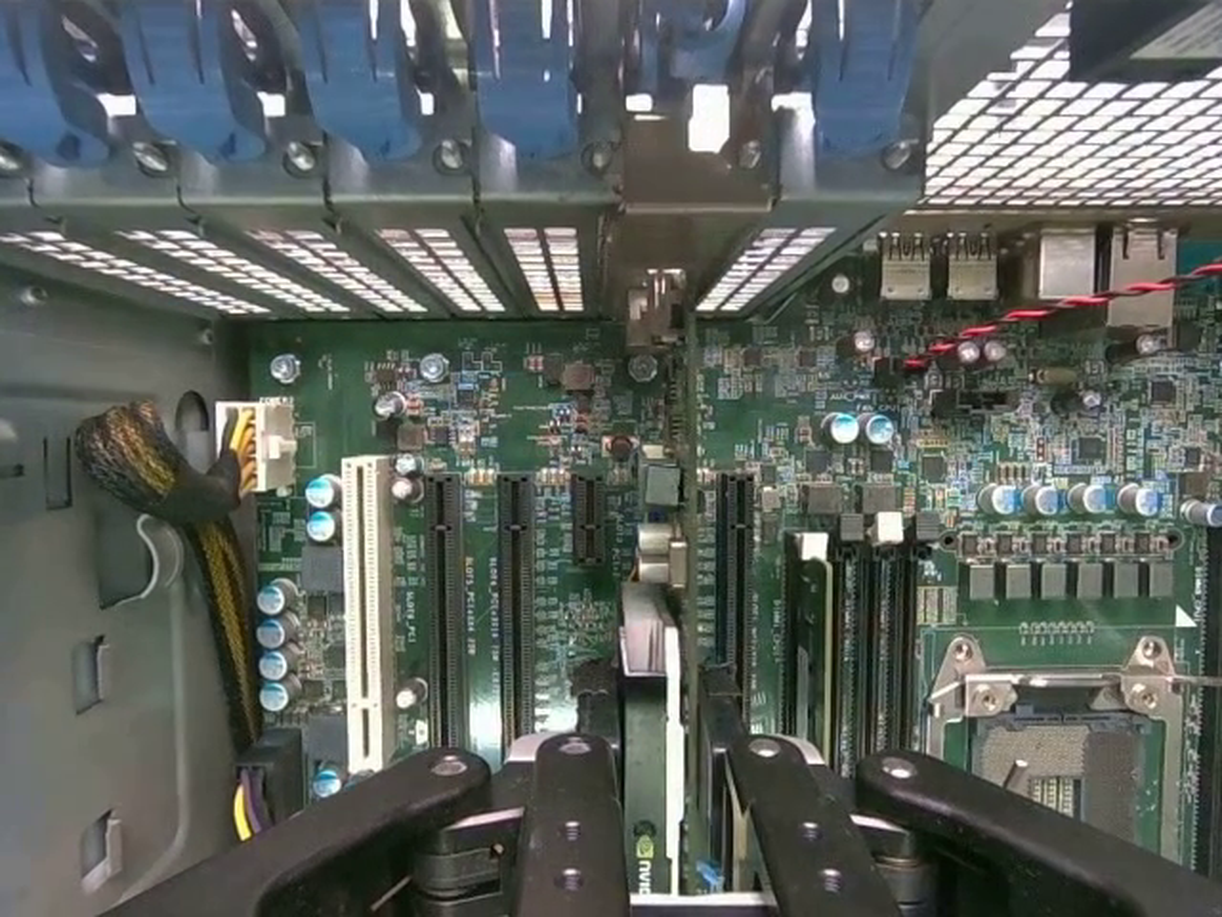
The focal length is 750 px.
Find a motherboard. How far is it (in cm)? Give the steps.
Pixel: (951, 562)
Edge pixels: (261, 498), (1209, 571)
Size in the image = √((1209 - 261)² + (571 - 498)²) = 951 px
Physical size ≈ 27.6 cm
Depth = focal length · physical size / size in the image = 750 · 27.6 / 951 = 21.8 cm
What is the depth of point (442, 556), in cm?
21.3
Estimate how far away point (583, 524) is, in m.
0.207
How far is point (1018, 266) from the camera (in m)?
0.194
